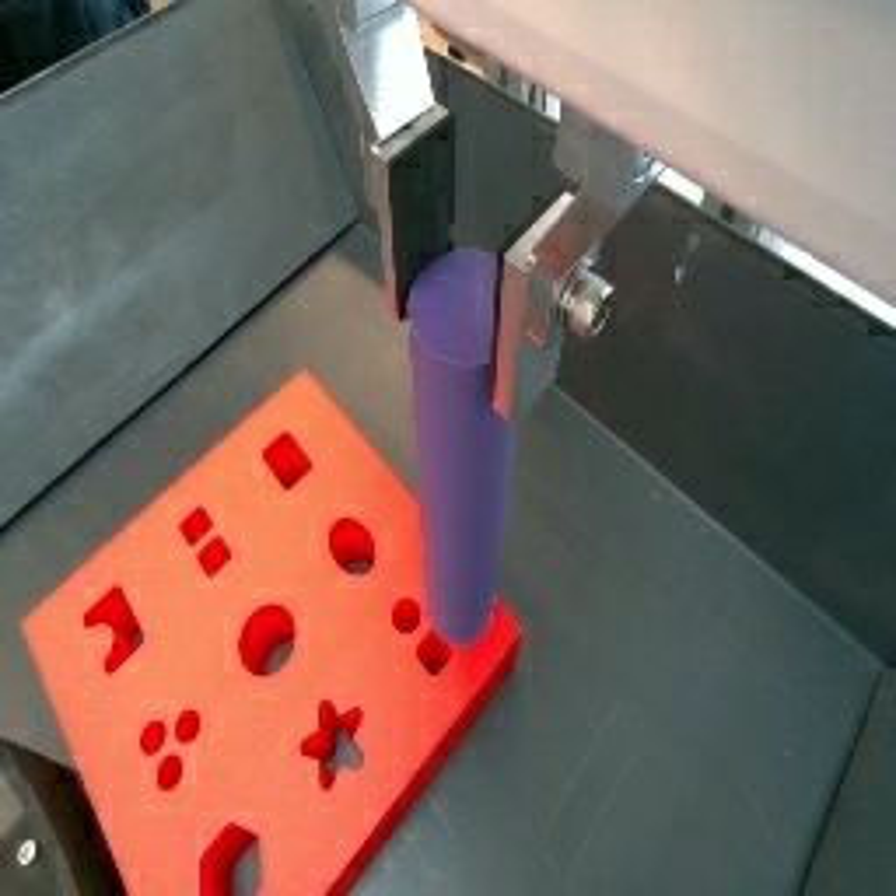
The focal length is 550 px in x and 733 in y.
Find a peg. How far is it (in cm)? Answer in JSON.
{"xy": [460, 456], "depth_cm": 16.2}
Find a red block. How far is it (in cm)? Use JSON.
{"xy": [246, 614], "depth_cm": 34.2}
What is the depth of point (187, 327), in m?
0.49
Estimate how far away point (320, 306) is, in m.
0.52
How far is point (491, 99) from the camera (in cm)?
37.8
